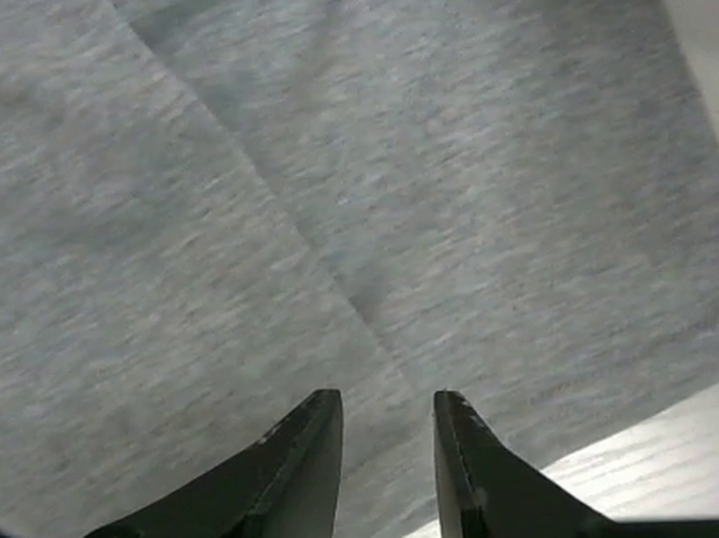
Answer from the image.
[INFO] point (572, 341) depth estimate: 19 cm
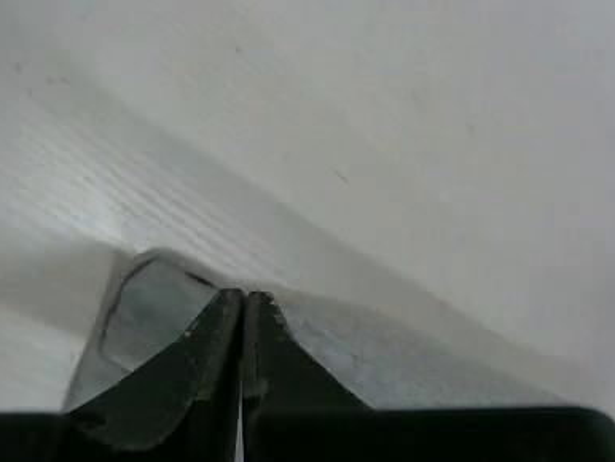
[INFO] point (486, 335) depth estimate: 37 cm
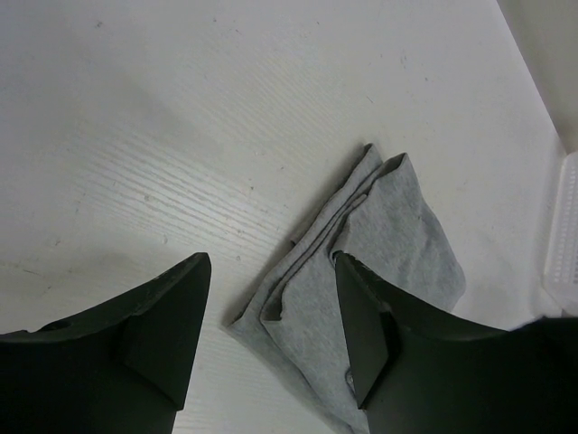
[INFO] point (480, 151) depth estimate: 44 cm
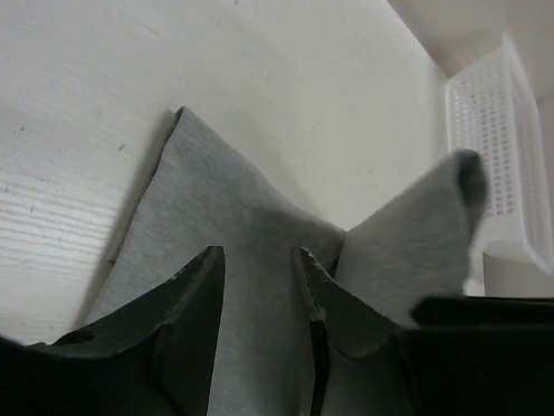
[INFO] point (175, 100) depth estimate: 29 cm
